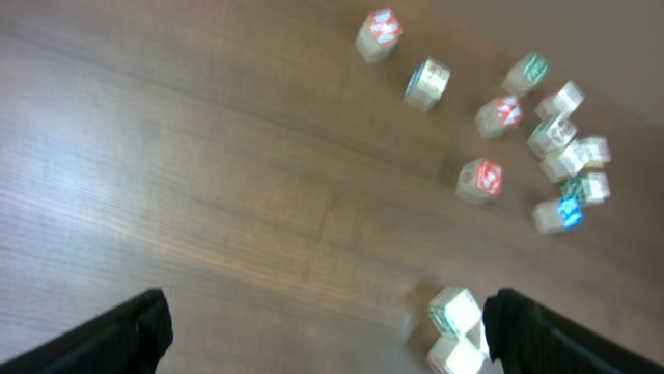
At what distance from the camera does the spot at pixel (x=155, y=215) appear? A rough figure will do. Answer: 0.27m
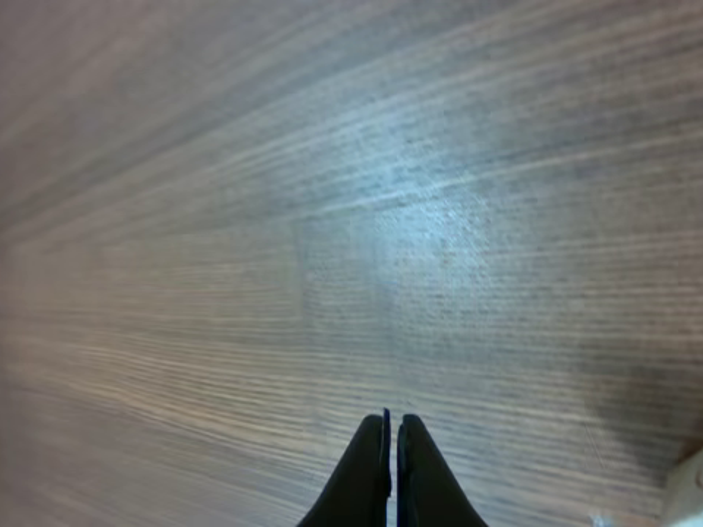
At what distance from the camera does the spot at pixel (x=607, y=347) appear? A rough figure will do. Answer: 0.12m
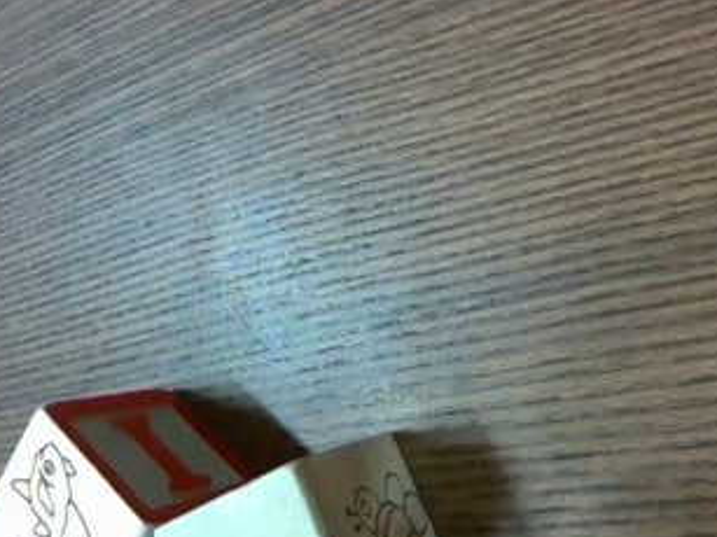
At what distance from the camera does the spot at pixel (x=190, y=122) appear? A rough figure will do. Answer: 0.15m
